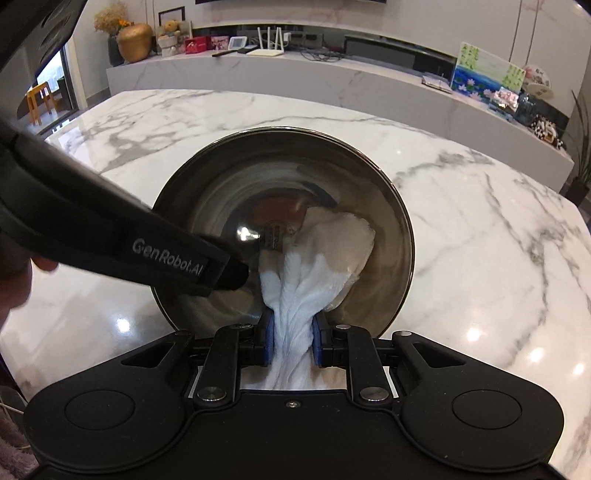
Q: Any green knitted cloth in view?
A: no
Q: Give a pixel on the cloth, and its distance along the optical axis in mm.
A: (314, 259), 135 millimetres
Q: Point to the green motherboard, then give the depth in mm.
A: I don't see the green motherboard anywhere in the frame.
